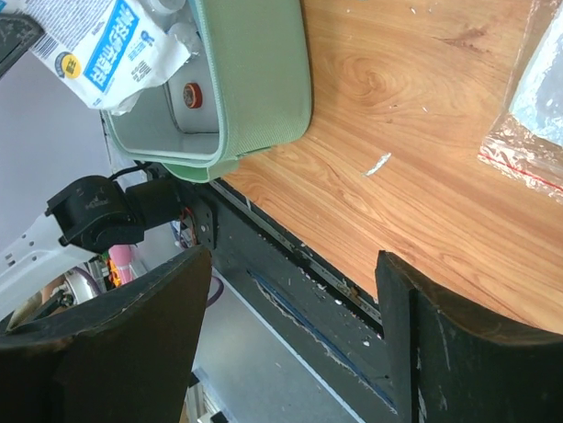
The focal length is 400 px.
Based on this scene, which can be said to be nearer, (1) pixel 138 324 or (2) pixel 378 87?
(1) pixel 138 324

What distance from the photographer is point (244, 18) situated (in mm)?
246

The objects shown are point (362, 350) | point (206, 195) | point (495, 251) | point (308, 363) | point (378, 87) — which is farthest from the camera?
point (206, 195)

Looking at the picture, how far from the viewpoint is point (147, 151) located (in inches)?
15.17

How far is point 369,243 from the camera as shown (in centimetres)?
30.2

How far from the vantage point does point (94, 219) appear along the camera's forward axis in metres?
0.464

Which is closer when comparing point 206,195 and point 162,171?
point 206,195

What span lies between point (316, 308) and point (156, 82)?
251mm

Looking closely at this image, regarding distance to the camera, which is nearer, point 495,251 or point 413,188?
point 495,251

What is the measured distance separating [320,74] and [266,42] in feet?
0.154

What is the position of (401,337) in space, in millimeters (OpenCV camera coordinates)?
(32, 34, 104)

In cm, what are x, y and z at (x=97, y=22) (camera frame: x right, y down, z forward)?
(-11.3, -11.6, 24.7)

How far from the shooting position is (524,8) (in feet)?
0.556

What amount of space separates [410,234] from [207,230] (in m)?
0.319

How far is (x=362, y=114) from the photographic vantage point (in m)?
0.266

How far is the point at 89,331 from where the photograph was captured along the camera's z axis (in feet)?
0.240

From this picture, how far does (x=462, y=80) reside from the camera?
204 mm

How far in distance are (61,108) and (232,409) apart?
616 mm

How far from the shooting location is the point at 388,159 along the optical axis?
261 millimetres

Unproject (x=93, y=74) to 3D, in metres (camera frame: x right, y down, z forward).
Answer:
(-0.125, -0.092, 0.269)

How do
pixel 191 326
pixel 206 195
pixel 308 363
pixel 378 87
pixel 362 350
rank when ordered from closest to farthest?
pixel 191 326 → pixel 378 87 → pixel 362 350 → pixel 308 363 → pixel 206 195

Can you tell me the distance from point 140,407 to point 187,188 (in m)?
0.460

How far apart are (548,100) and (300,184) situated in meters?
0.207
